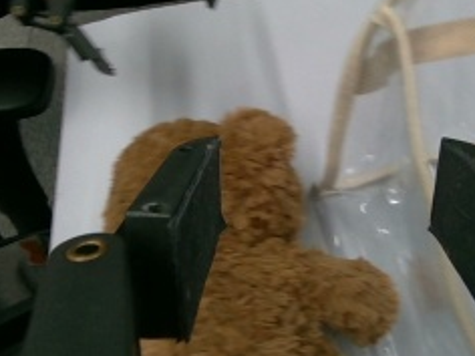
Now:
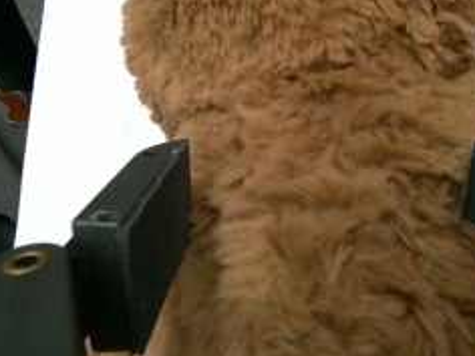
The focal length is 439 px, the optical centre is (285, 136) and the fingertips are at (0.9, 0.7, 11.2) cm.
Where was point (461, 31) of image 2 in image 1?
[265, 219]
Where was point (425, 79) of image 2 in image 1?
[238, 249]
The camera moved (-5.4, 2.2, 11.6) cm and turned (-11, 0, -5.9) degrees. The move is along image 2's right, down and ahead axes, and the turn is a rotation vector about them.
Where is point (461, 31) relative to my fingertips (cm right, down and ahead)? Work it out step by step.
Same point in image 1: (265, 219)
Lens distortion: small
With the camera's turn undone = (265, 219) rotated by (11, 0, 5.9) degrees = (261, 131)
Shift in x = 261 - 461 = -200 px
Pixels from centre = 261 - 285 = -24 px
Depth = (focal length · move right - pixels from centre · move ahead) / shift = (439 · (-5.4) - (-24) · 11.6) / (-200) = (-2370.6 - (-278.4)) / (-200) = -2092.2 / (-200) = 10.5 cm
Right of the camera = (x - centre x) · depth / focal length = (461 - 285) · 10.5 / 439 = 4.2 cm
Down from the camera = (y - centre y) · depth / focal length = (31 - 136) · 10.5 / 439 = -2.5 cm
From the fingertips = (right, down, depth) - fingertips = (4.2, -2.5, 10.5) - (0.9, 0.7, 11.2) = (3.3, -3.2, -0.7) cm
Between the fingers? no
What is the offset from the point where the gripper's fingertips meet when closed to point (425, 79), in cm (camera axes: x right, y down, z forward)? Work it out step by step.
Same point in image 1: (238, 249)
Lens distortion: small
With the camera's turn undone = (238, 249) rotated by (11, 0, 5.9) degrees = (233, 157)
Shift in x = 233 - 425 = -192 px
Pixels from centre = 233 - 285 = -52 px
Depth = (focal length · move right - pixels from centre · move ahead) / shift = (439 · (-5.4) - (-52) · 11.6) / (-192) = (-2370.6 - (-603.2)) / (-192) = -1767.4 / (-192) = 9.2 cm
Right of the camera = (x - centre x) · depth / focal length = (425 - 285) · 9.2 / 439 = 2.9 cm
Down from the camera = (y - centre y) · depth / focal length = (79 - 136) · 9.2 / 439 = -1.2 cm
From the fingertips = (right, down, depth) - fingertips = (2.9, -1.2, 9.2) - (0.9, 0.7, 11.2) = (2.0, -1.9, -2.0) cm
Between the fingers? no
